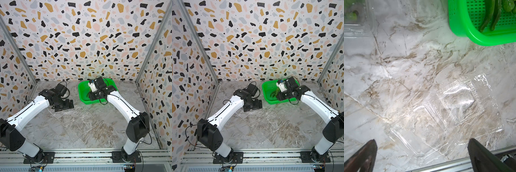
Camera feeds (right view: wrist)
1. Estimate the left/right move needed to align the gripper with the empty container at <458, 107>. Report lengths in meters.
0.110 right
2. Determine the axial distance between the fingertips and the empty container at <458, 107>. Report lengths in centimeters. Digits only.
18.3
